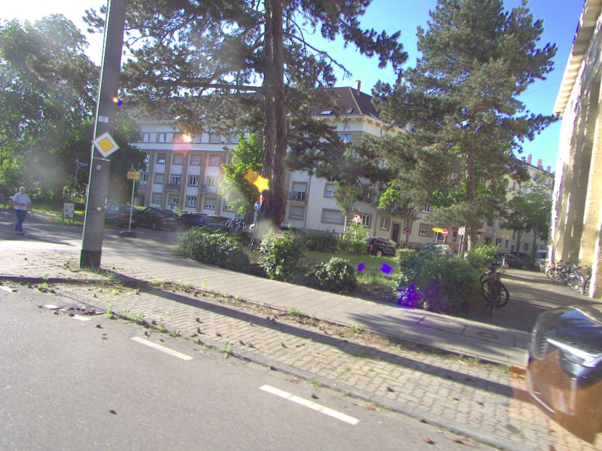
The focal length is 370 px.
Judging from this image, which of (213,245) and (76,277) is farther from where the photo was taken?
(213,245)

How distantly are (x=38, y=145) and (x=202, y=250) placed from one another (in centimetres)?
2531

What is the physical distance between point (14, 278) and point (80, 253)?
369 cm

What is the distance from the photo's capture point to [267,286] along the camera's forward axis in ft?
28.0

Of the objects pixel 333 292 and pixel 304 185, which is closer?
pixel 333 292

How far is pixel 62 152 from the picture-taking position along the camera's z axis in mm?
32040

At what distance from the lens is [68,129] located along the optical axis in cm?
3240

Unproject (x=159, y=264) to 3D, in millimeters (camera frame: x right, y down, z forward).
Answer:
(-3812, 1003, 10109)

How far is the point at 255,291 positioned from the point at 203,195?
50450mm

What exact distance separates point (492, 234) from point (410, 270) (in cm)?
6218

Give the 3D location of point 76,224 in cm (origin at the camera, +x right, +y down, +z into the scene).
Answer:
(-1390, -7, 2329)

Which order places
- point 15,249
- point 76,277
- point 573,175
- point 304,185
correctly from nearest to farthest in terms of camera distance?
point 76,277
point 15,249
point 573,175
point 304,185

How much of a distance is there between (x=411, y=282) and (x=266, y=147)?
317 inches

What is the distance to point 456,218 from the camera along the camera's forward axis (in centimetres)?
2149

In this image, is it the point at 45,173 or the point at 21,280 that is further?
the point at 45,173

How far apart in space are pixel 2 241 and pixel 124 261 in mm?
5329

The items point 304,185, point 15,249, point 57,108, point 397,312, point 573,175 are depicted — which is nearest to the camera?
point 397,312

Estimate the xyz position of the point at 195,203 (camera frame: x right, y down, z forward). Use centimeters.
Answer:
(-1618, -322, 5726)

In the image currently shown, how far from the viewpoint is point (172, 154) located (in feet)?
196

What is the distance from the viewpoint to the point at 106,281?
742 centimetres

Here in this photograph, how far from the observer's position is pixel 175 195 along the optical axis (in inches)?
2312

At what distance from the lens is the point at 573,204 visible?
22.7 meters

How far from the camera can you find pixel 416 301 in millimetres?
7564
